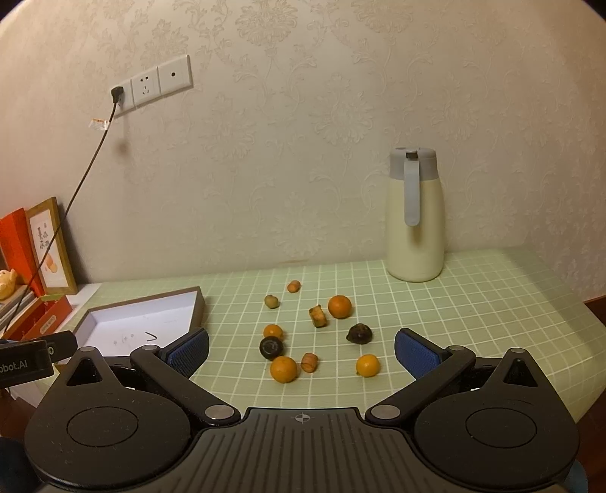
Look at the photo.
Can you tell how far pixel column 189, row 155 is from the camera, in millimetres? Answer in a sentence. That's 619 mm.
Between pixel column 216, row 87 and pixel column 513, row 330, which is nearer the lens? Tell me briefly. Pixel column 513, row 330, by the look of it.
what is distance of pixel column 394, row 305 to the camera
(in millimetres) Tell me briefly. 511 mm from the camera.
Does the camera see pixel column 243, row 187 from a shorter distance than pixel column 108, row 371? Reply YES or NO. NO.
Find the depth of pixel column 386, row 395. (in millimetres) Tell me briefly. 340 mm or so.
Pixel column 189, row 155 and pixel column 513, row 330: distance, in millimetres? Tell me briefly. Around 779 mm, point to point.
